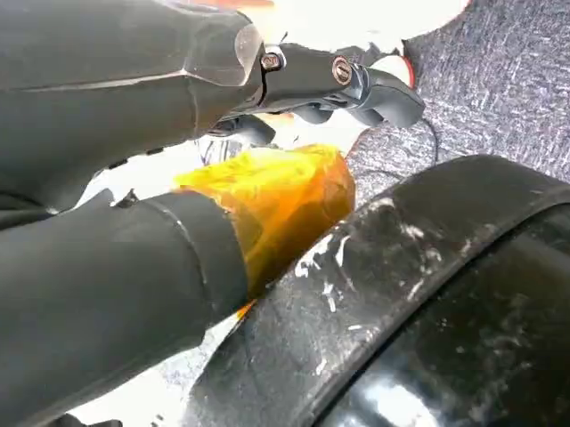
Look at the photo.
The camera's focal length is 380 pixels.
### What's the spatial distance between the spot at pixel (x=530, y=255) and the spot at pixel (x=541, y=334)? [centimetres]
1.6

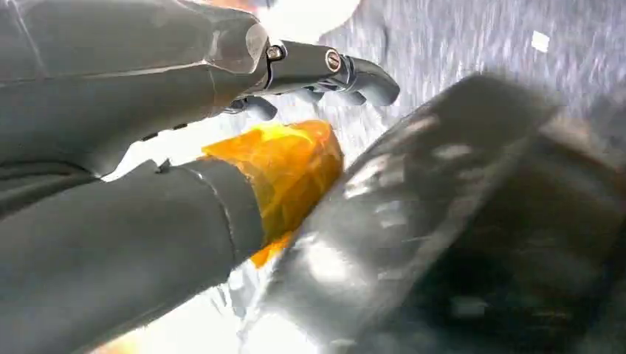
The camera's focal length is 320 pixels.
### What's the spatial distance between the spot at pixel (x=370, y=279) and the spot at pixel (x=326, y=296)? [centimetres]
0.7

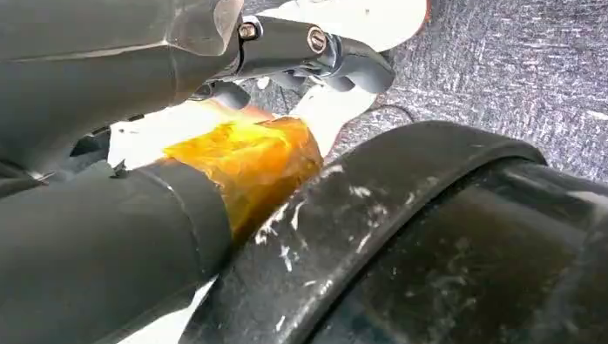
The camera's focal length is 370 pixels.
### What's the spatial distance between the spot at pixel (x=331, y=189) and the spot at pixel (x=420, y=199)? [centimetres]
1.6

